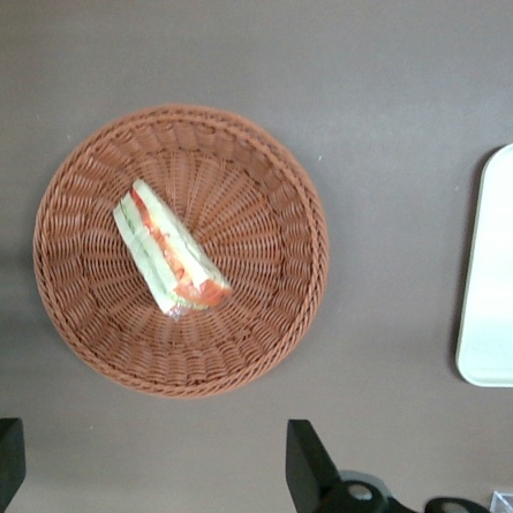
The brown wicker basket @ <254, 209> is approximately 294mm in width.
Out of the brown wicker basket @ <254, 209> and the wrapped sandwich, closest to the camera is the wrapped sandwich.
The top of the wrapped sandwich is 122mm above the work surface.
